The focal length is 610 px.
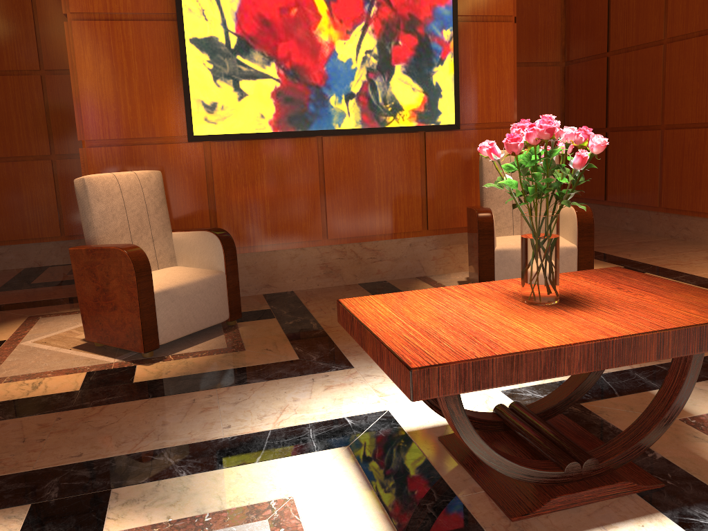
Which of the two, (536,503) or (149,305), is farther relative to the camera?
(149,305)

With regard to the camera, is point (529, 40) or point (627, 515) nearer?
point (627, 515)

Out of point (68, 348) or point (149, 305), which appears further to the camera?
point (68, 348)

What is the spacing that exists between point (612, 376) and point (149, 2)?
3.53 meters

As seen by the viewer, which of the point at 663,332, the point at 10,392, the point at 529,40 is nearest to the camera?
the point at 663,332

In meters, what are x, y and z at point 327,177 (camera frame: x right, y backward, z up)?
(-0.19, -4.48, 0.47)

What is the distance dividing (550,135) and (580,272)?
0.82m

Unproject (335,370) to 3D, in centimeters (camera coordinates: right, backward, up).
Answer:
(-9, -293, -62)

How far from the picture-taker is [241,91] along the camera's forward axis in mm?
4173

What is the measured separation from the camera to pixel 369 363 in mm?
3008

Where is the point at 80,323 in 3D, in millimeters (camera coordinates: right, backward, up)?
(-1776, -3980, -534)

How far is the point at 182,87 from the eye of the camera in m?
4.13

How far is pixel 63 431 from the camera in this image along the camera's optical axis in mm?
2426

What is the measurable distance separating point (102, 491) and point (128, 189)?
202 cm

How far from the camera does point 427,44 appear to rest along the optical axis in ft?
14.7

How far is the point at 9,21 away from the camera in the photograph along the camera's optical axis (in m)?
5.69

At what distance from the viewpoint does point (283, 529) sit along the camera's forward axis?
5.71 ft

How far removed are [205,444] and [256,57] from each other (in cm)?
277

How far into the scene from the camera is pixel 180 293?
3.36 meters

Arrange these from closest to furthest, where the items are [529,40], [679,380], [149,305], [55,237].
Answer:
1. [679,380]
2. [149,305]
3. [55,237]
4. [529,40]

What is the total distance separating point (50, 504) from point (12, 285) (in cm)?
389

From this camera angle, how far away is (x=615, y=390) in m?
2.56

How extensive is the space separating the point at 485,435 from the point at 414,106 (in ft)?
9.55
